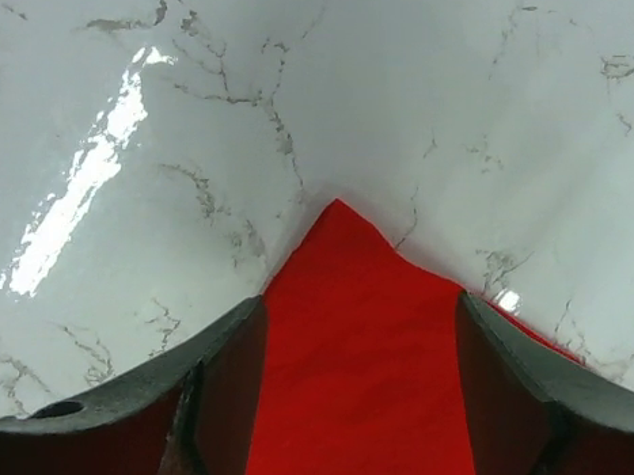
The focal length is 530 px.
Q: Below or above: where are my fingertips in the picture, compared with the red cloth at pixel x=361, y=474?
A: above
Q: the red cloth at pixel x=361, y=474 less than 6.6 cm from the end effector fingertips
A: no
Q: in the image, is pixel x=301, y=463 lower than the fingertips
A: yes
